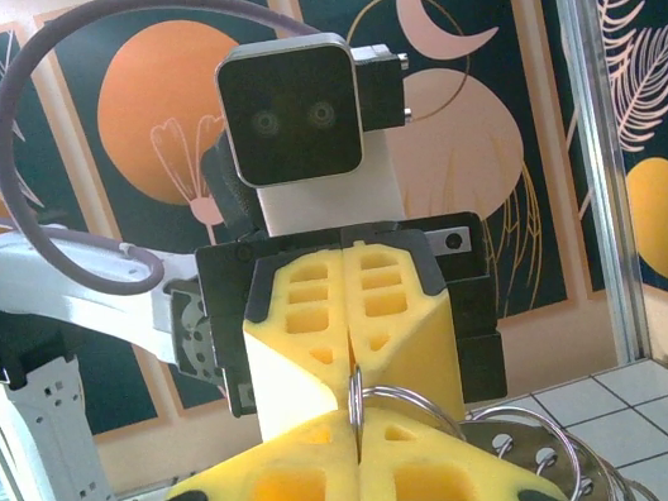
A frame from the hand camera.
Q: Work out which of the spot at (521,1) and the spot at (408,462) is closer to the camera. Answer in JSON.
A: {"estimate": "spot at (408,462)"}
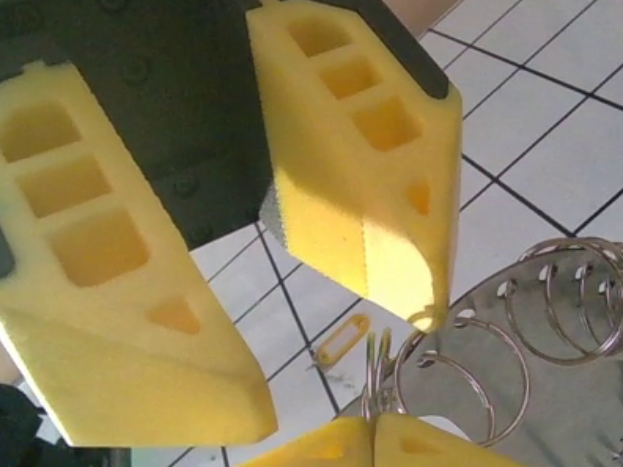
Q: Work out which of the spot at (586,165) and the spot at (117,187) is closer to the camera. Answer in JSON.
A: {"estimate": "spot at (117,187)"}
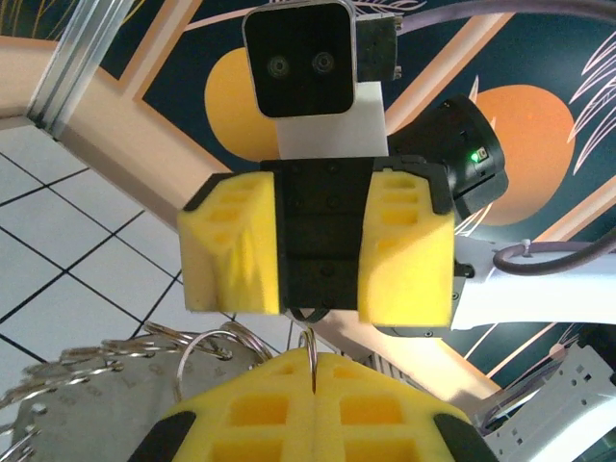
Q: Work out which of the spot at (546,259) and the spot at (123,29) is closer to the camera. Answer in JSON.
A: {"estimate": "spot at (546,259)"}
